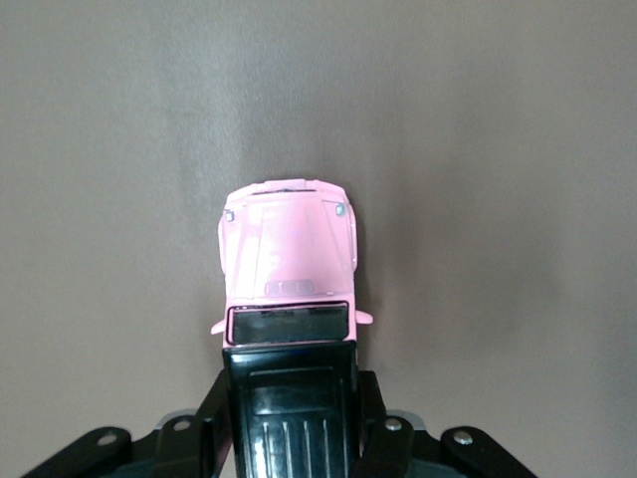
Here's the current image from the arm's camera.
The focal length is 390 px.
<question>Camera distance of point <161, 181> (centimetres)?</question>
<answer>15.8 cm</answer>
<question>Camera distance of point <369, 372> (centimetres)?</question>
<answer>15.6 cm</answer>
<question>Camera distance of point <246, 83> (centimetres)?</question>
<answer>15.1 cm</answer>
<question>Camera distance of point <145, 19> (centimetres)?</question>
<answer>14.7 cm</answer>
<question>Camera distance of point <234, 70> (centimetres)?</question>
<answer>15.0 cm</answer>
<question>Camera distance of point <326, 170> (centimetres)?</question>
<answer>15.7 cm</answer>
